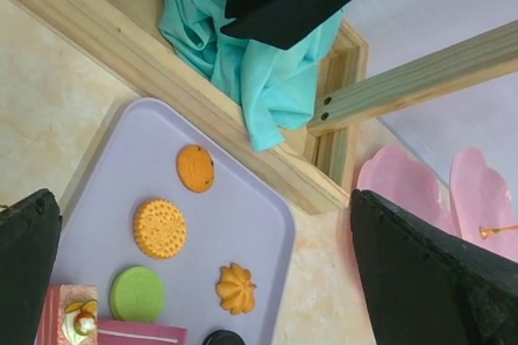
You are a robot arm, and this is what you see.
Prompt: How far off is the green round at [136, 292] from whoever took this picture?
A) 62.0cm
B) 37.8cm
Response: B

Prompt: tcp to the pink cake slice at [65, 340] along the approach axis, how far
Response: 2.0cm

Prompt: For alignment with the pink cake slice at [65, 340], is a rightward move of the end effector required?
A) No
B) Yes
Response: A

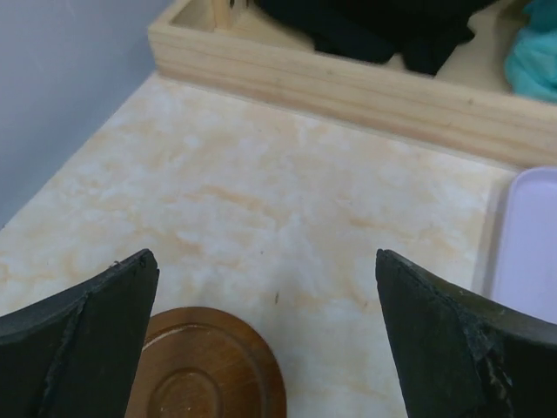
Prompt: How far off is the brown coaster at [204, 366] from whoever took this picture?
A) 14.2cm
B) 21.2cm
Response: B

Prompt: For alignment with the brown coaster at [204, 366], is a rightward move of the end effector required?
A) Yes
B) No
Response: B

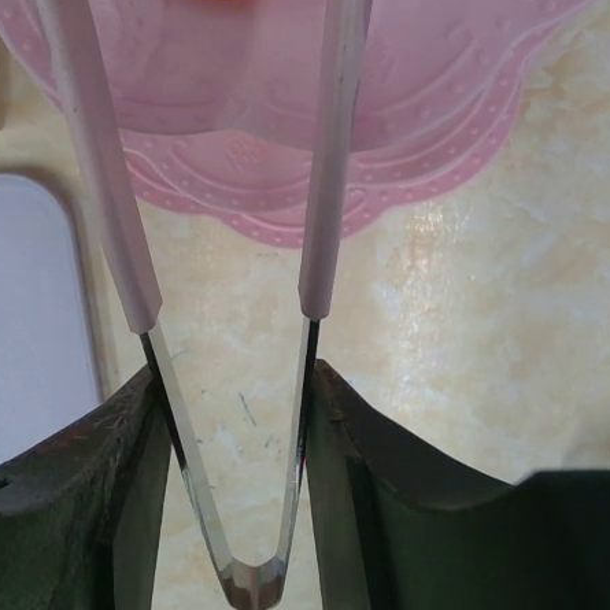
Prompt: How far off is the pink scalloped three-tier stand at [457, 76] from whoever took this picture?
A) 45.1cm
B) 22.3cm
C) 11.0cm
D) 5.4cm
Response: C

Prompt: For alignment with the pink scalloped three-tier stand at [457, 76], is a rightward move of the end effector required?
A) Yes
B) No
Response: A

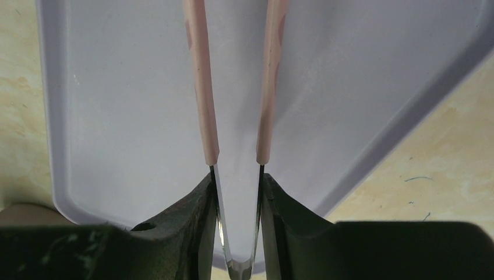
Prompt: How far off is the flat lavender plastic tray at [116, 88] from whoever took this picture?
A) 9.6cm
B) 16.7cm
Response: B

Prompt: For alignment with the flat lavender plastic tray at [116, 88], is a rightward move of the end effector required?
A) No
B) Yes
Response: A

